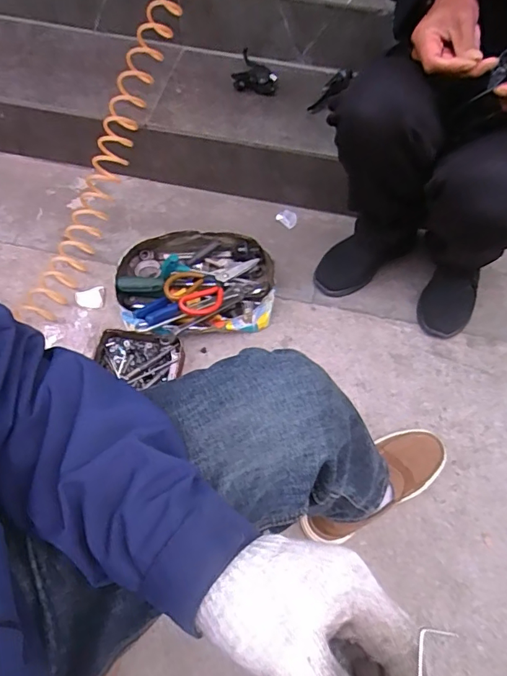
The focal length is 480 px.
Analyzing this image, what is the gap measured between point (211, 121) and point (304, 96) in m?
0.207

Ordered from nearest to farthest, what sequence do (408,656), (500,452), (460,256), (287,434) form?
(408,656) → (287,434) → (460,256) → (500,452)

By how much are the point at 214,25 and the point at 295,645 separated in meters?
1.136

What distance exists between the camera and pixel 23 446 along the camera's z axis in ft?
1.053

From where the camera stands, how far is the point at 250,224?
1.115 meters

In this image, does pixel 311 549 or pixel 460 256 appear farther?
pixel 460 256

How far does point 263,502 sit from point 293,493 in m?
0.025

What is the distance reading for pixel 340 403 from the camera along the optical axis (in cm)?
40.8

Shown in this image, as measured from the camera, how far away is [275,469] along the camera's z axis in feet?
1.174

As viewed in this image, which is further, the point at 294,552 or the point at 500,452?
the point at 500,452

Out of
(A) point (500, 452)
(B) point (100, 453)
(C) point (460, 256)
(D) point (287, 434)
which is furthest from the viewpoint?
(A) point (500, 452)

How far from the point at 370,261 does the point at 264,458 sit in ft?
2.309

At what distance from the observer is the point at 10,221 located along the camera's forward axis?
1.104 metres

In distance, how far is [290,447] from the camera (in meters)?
0.356

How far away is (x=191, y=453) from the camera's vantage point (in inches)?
14.29

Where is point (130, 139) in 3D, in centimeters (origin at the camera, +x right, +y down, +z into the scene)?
(-25.8, -41.6, 101.0)

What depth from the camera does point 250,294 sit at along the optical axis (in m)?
0.952

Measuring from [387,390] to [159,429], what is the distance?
65.0 centimetres

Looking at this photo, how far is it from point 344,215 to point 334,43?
0.353m

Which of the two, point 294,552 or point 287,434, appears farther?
point 287,434

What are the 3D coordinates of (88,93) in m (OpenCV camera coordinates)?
(-0.356, -0.527, 1.039)

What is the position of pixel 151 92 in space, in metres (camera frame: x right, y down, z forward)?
(-0.219, -0.527, 1.035)

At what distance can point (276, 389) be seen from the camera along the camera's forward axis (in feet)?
1.203
